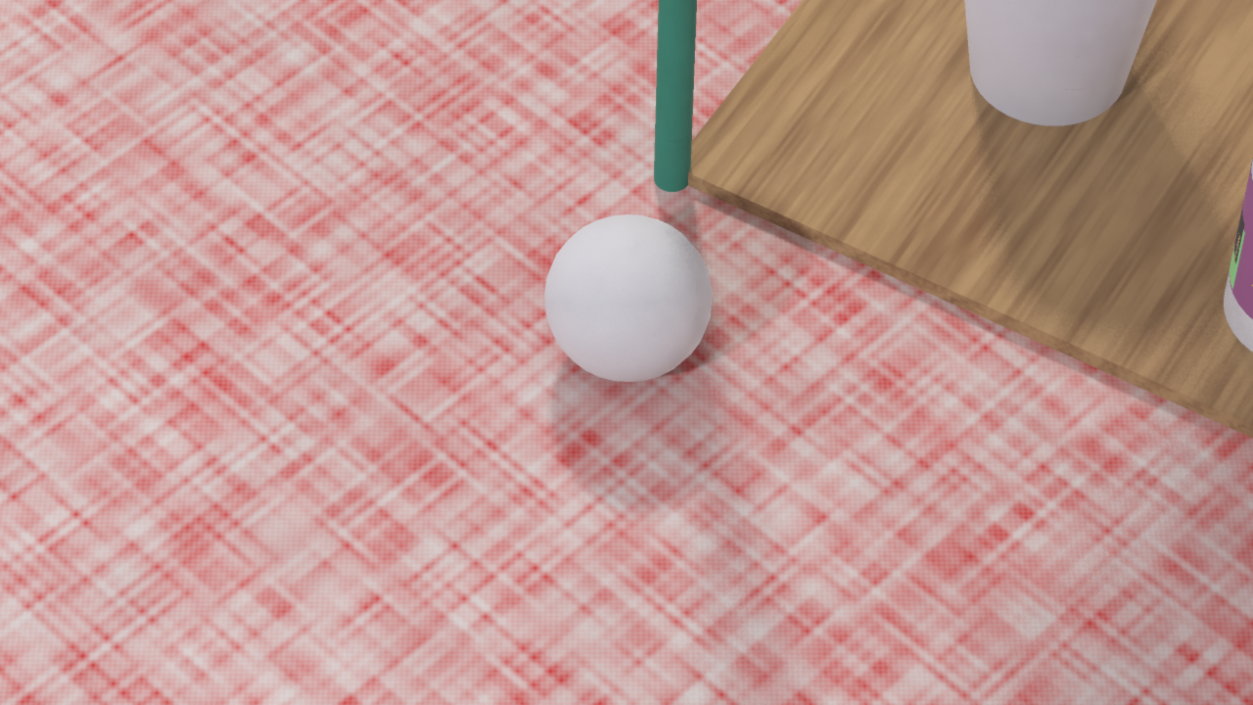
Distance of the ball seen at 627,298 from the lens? The ball seen at 627,298 sits about 1.25 m away.
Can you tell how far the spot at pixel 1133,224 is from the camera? 1.34 m, roughly.
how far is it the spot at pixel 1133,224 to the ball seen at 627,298 It's about 0.20 m.
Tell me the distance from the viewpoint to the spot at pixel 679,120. The depth is 1.32 m.
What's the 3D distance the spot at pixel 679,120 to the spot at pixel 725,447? Roughly 0.12 m.
